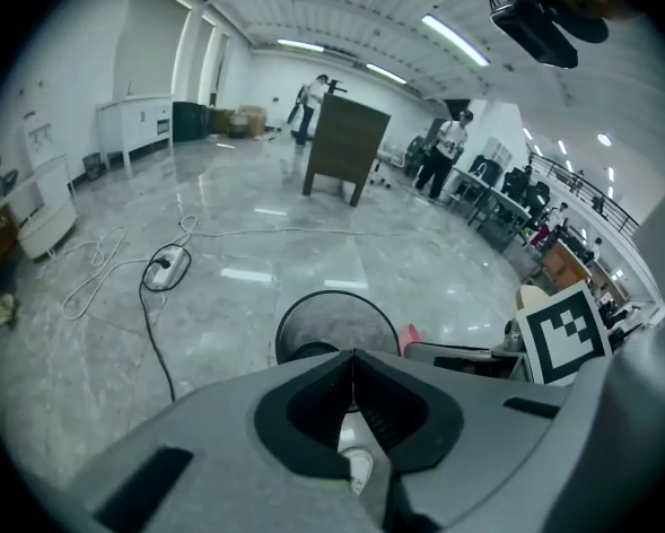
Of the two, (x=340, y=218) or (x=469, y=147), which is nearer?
(x=340, y=218)

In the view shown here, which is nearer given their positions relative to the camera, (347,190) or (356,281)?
(356,281)

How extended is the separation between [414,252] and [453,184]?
10.438 feet

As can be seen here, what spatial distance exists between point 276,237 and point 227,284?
0.35 meters

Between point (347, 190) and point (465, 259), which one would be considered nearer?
point (465, 259)

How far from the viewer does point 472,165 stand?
2614 mm

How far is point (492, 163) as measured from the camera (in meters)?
2.25

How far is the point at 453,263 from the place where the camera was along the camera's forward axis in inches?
47.08

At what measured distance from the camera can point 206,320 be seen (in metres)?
0.48

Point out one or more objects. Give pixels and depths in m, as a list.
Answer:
- black trash bin [320,317]: 0.398 m

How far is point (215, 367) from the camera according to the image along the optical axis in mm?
398

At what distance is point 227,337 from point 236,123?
11.891 ft

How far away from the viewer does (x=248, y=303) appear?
568mm

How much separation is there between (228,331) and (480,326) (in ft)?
4.02

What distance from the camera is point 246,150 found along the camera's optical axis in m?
1.98

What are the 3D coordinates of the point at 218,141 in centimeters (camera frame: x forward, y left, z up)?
(216.6, 187.3, 199.3)

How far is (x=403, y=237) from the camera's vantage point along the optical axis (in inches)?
48.97

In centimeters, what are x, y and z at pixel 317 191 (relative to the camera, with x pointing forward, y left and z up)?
(143.4, 13.4, 65.7)
